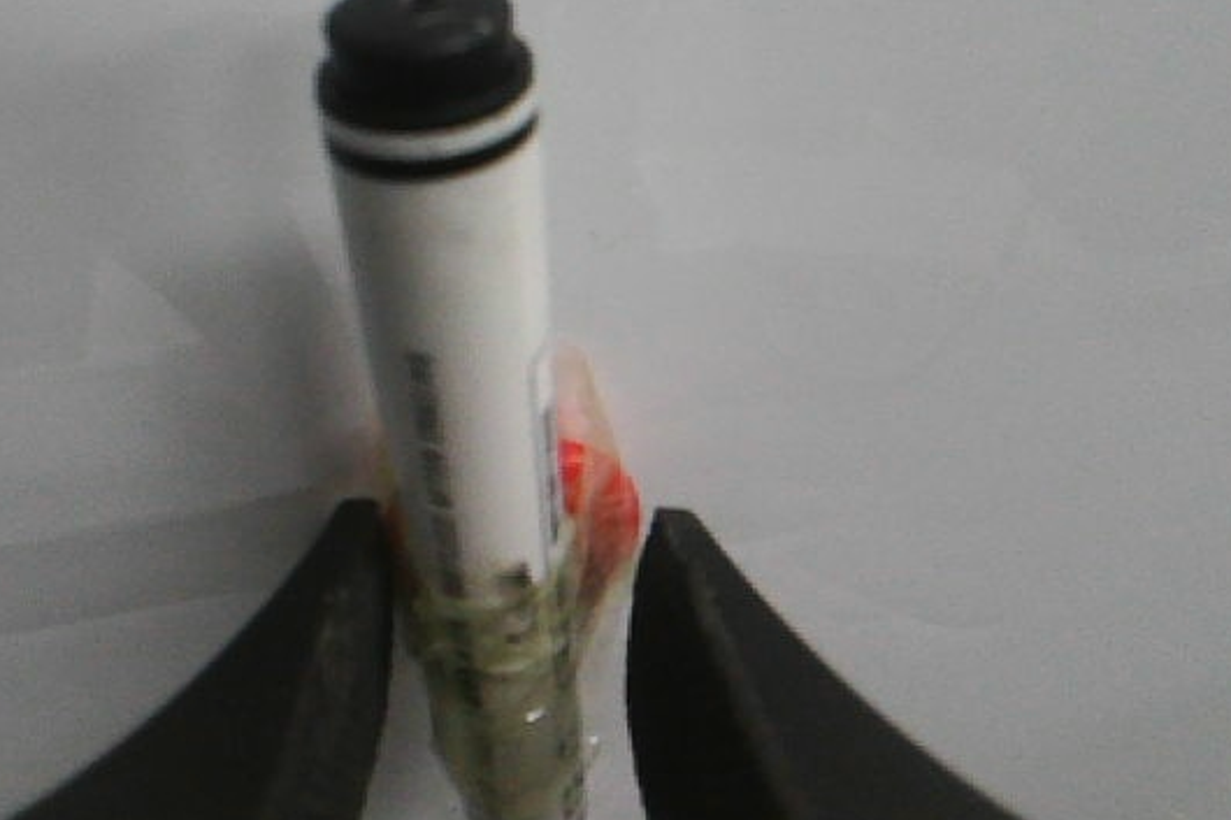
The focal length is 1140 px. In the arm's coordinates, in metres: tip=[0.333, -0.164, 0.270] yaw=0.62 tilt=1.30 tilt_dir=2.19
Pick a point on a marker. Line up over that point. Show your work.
Marker: at (454, 358)
Where the gripper would land: (517, 588)
Offset right in the image ~ -0.006 m
Offset up in the image ~ -0.008 m (measured parallel to the ground, though from here the point appears above the landing spot)
Image right, in the arm's axes = (cos(yaw), sin(yaw)) = (cos(0.62), sin(0.62)) = (0.814, 0.581)
Image up, in the arm's axes = (-sin(yaw), cos(yaw)) = (-0.581, 0.814)
Move = offset right * image right + offset up * image up = -0.006 * (0.814, 0.581) + (-0.008) * (-0.581, 0.814) = (0.000, -0.010) m
Target = tip + move = (0.333, -0.164) + (0.000, -0.010) = (0.333, -0.174) m
Distance to move = sqrt(0.000**2 + (-0.010)**2) = 0.010 m
Lined up before the move (within 0.02 m)? 0.010 < 0.02, so yes
